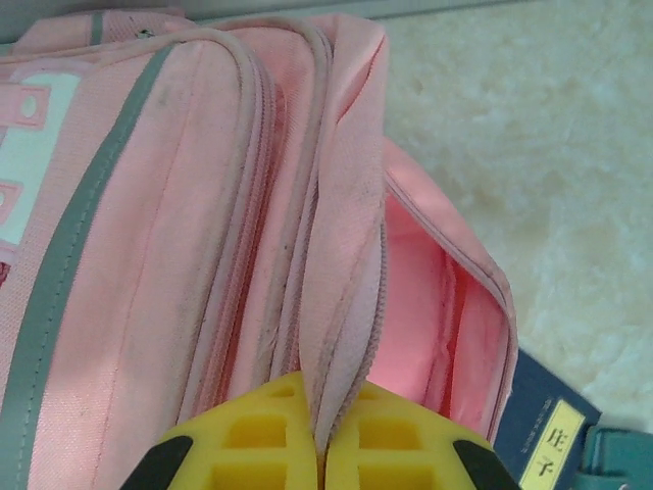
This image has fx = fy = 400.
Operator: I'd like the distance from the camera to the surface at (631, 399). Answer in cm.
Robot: 39.3cm
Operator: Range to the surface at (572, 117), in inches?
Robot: 17.6in
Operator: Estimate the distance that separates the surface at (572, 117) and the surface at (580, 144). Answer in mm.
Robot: 32mm
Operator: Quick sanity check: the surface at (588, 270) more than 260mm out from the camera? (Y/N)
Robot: Y
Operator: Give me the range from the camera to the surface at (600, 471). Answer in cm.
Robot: 35.6cm
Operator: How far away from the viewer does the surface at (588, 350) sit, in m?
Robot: 0.396m
